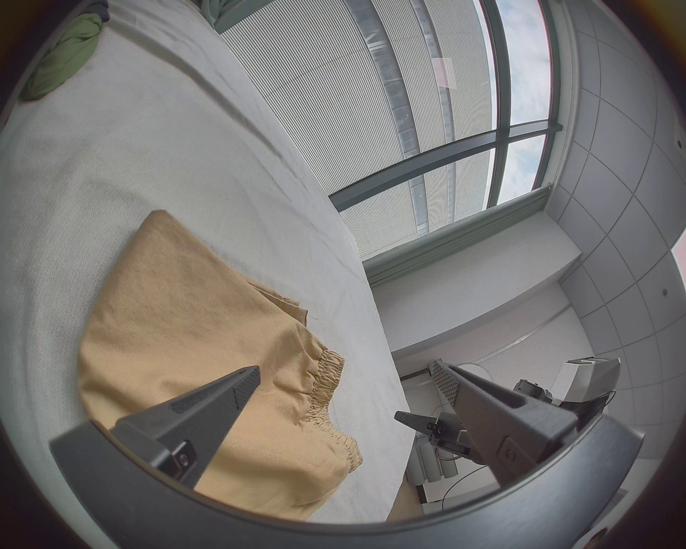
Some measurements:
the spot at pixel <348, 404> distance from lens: 29.8 centimeters
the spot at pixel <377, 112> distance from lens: 90.0 centimeters
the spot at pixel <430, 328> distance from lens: 170.3 centimeters
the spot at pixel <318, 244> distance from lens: 53.8 centimeters
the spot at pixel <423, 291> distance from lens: 186.1 centimeters
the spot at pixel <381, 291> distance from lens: 202.4 centimeters
